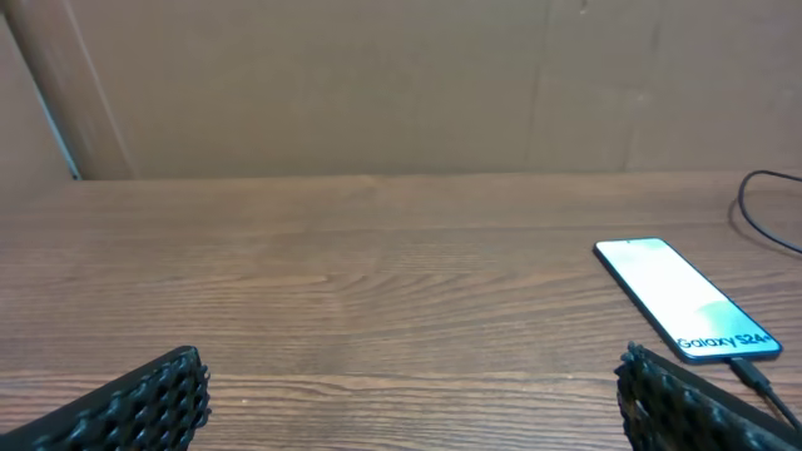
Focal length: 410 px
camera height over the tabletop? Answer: Approximately 24.6 centimetres.
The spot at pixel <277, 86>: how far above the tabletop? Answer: Approximately 13.1 centimetres.
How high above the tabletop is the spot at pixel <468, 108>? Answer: Approximately 9.5 centimetres.
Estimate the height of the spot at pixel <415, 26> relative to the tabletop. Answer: Approximately 20.1 centimetres.
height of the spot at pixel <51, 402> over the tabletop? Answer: Approximately 0.0 centimetres.
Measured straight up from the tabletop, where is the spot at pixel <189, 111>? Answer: Approximately 9.8 centimetres.
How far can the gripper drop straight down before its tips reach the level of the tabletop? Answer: Approximately 16.9 centimetres.
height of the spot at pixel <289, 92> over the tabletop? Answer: Approximately 12.2 centimetres.
